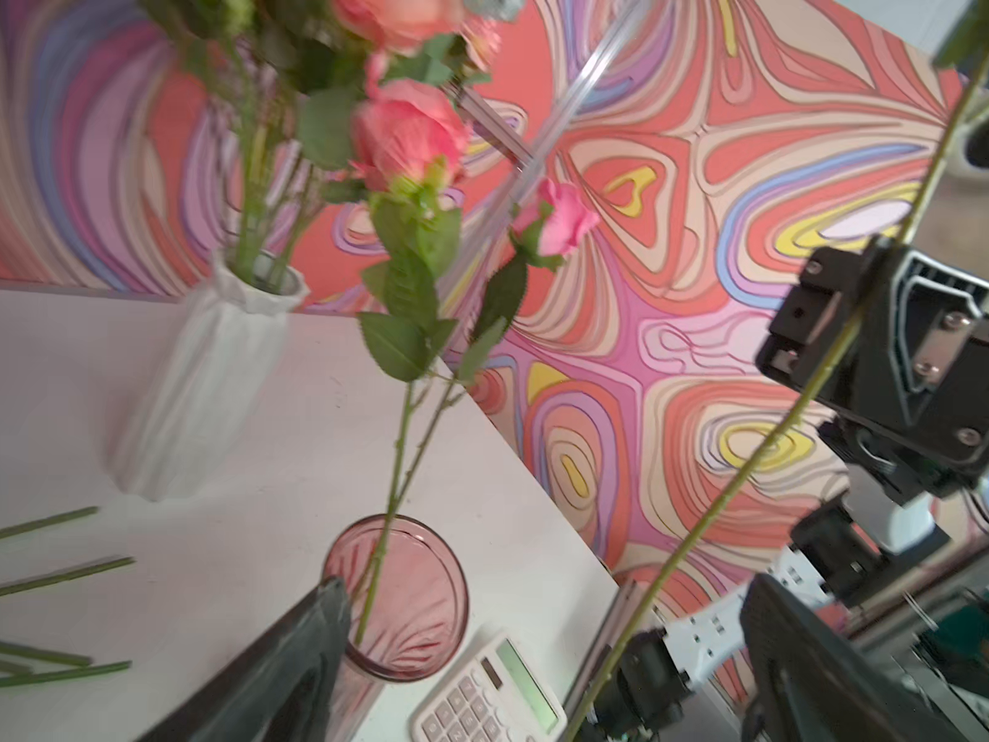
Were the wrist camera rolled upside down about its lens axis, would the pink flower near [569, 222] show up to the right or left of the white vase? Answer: left
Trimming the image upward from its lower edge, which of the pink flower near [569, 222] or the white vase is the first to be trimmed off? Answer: the white vase
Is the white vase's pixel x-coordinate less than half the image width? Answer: yes
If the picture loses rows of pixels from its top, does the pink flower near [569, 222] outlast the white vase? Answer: no
